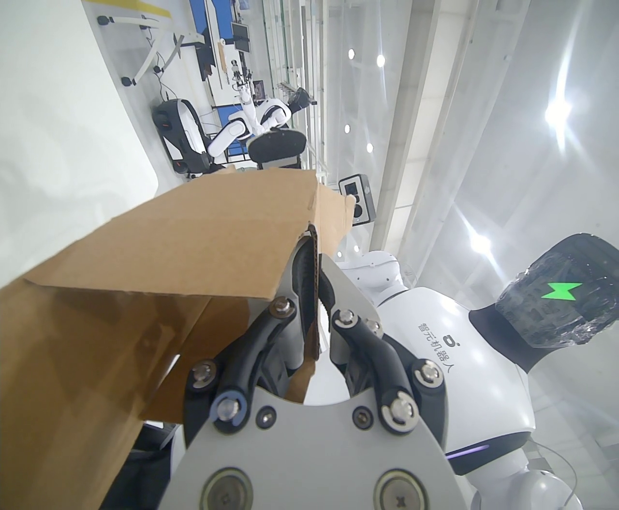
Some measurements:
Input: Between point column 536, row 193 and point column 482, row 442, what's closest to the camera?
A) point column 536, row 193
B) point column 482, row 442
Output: B
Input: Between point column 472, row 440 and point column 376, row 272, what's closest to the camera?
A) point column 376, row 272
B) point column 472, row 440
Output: B
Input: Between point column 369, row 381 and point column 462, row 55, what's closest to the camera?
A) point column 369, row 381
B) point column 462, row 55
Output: A
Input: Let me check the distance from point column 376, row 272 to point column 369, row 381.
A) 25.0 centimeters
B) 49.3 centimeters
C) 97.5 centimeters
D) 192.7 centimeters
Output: B
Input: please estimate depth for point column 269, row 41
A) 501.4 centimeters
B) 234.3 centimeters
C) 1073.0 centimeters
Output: A
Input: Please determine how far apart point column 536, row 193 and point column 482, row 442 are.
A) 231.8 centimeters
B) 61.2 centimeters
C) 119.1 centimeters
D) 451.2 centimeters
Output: D
